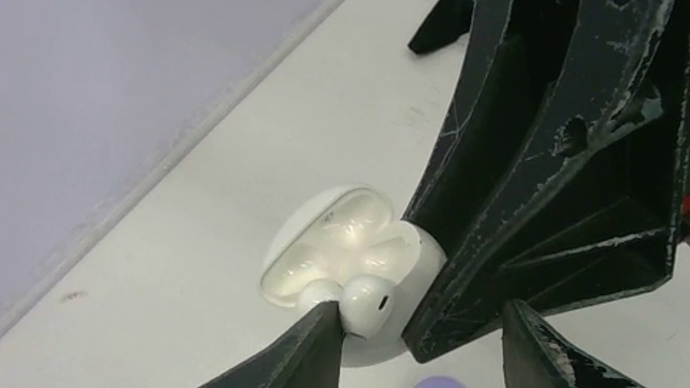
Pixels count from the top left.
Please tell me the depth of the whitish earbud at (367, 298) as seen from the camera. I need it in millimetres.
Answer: Approximately 149 millimetres.
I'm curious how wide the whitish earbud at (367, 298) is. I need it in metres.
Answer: Approximately 0.013 metres.
